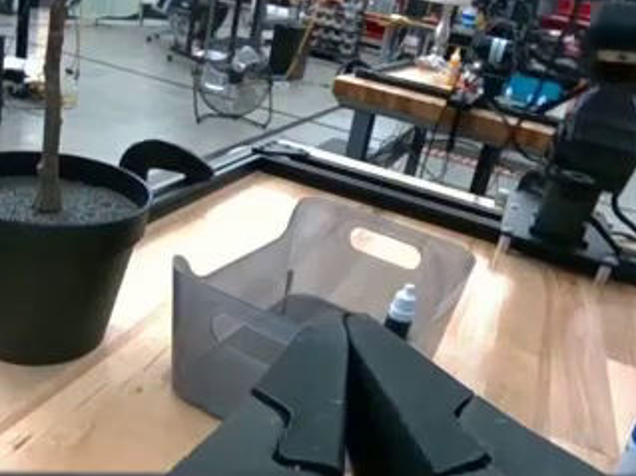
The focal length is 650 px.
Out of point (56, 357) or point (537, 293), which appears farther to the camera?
point (537, 293)

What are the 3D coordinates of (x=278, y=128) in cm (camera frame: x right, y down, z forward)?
(-23.1, -62.5, 368.4)

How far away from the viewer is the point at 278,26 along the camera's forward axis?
4.22m

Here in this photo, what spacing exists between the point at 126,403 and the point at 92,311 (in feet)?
0.19

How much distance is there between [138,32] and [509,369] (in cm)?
509.9

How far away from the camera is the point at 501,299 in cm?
60.3

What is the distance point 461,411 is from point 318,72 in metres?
4.99

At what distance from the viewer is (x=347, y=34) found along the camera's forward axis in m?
4.53

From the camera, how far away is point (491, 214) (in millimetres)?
782

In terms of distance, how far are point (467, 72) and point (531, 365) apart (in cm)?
109.3

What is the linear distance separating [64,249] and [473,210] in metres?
0.55

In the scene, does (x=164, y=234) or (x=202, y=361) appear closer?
(x=202, y=361)

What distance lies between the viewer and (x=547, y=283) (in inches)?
26.07

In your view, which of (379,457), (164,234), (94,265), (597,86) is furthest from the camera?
(597,86)

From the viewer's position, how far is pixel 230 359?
1.194 ft

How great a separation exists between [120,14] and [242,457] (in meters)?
5.07

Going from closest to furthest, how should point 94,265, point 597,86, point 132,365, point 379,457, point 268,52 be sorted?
point 379,457 → point 94,265 → point 132,365 → point 597,86 → point 268,52

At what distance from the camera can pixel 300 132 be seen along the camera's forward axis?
3.65 m

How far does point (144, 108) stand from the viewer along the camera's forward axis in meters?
3.55

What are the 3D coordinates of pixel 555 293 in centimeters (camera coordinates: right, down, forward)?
(23.3, 5.5, 64.4)

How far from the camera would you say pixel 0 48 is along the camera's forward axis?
3.00 meters

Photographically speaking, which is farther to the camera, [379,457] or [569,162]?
[569,162]

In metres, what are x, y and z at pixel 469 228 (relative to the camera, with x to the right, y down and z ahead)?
(0.173, -0.011, 0.751)
